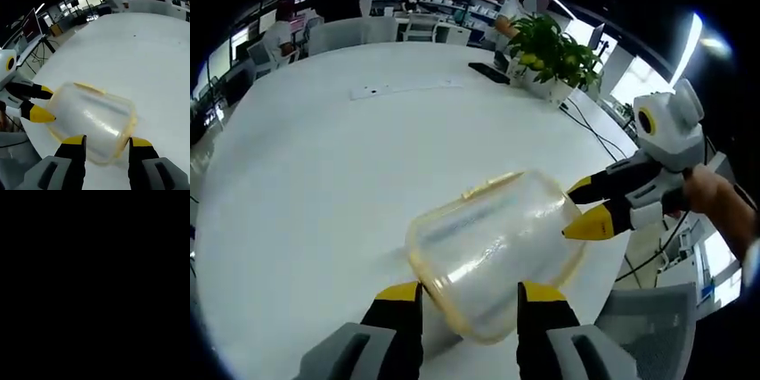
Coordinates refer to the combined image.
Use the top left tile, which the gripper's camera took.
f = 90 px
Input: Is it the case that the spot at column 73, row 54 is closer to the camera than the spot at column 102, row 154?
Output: no
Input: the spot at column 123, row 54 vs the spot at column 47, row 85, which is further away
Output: Of the spot at column 123, row 54 and the spot at column 47, row 85, the one farther from the camera is the spot at column 47, row 85.
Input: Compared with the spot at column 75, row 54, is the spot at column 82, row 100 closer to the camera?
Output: yes
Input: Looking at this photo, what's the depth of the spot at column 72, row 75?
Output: The spot at column 72, row 75 sits 33.1 cm from the camera.
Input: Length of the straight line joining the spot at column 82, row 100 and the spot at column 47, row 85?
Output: The distance from the spot at column 82, row 100 to the spot at column 47, row 85 is 25.2 cm.
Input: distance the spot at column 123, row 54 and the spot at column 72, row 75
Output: The spot at column 123, row 54 and the spot at column 72, row 75 are 19.2 cm apart.
